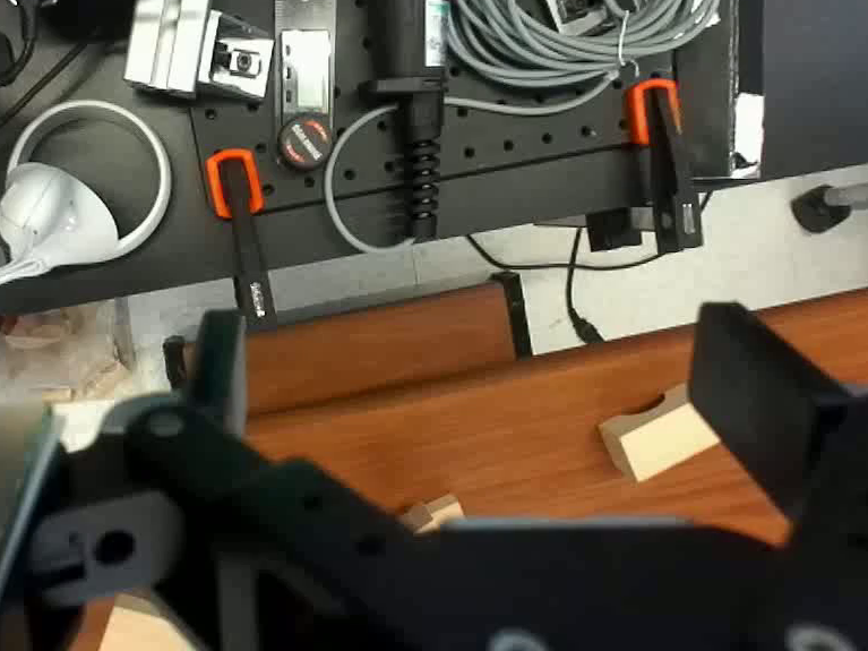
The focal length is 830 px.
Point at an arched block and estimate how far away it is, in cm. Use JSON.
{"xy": [659, 438], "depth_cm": 48.8}
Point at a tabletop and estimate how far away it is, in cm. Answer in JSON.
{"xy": [534, 440], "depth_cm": 50.8}
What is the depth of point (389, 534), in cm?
8.6
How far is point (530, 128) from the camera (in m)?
0.526
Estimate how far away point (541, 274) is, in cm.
134.1
